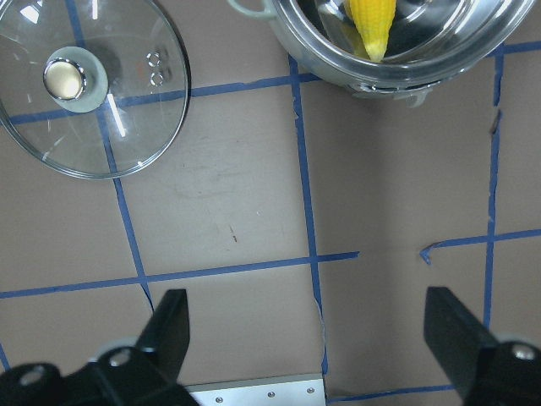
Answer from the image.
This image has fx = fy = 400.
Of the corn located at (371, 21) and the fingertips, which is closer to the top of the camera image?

the corn located at (371, 21)

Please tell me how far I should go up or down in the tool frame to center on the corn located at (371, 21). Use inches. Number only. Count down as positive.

-6

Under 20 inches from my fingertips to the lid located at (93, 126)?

yes

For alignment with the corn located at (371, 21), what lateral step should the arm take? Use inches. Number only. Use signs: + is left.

-3

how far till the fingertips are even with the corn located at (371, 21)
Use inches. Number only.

10

